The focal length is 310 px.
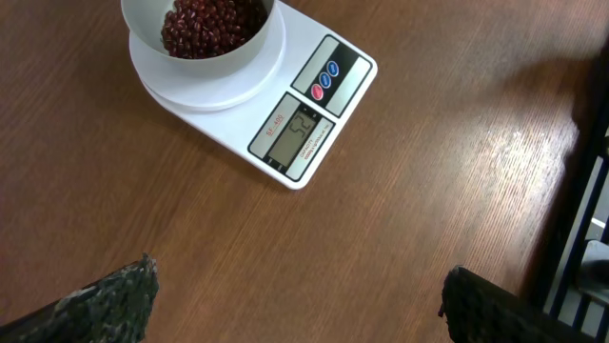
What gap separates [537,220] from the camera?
0.29m

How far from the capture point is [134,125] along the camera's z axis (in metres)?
0.30

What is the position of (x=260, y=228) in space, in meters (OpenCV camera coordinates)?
(-0.042, 0.052, 0.286)

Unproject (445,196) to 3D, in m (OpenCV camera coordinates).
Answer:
(0.135, 0.024, 0.296)

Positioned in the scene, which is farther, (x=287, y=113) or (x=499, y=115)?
(x=499, y=115)

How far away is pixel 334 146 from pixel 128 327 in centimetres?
24.4

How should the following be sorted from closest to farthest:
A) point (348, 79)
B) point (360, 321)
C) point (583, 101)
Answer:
point (360, 321) < point (348, 79) < point (583, 101)

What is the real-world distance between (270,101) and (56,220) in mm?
227

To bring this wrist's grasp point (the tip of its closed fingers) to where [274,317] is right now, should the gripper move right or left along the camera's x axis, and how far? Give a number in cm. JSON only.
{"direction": "left", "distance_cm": 2.6}

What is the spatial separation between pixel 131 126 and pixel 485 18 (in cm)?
39.2

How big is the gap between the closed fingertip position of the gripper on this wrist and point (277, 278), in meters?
0.19

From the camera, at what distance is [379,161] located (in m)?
0.30

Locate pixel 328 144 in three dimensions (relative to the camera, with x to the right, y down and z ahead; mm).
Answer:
(22, -26, 289)

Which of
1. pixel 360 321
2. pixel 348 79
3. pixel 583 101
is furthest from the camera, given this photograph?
pixel 583 101

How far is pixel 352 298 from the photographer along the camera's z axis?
0.28 m

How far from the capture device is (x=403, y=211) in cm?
29.2

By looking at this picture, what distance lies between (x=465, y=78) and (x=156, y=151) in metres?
0.32

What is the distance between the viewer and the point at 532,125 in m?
0.31

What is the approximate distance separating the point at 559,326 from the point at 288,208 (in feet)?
0.78

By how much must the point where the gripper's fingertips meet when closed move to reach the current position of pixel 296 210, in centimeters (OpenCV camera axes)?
(-0.7, 0.2, 19.5)

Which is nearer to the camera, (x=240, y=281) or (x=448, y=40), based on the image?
(x=240, y=281)

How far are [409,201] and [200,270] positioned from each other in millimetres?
204

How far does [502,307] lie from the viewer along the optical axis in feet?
0.23

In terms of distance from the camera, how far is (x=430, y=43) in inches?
12.97

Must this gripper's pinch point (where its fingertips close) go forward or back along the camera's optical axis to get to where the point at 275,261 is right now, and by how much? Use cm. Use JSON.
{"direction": "forward", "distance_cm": 18.5}

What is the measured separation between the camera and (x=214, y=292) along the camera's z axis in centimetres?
27.4
